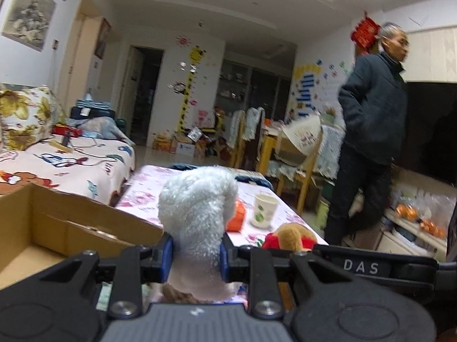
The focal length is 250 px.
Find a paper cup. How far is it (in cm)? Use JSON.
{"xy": [266, 204], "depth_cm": 57.6}
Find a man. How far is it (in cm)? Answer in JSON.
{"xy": [373, 97], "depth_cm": 87.1}
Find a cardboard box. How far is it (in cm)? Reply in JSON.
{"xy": [27, 230], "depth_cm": 27.1}
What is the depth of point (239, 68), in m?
4.42
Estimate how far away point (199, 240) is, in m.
0.12
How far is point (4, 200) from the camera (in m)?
0.21
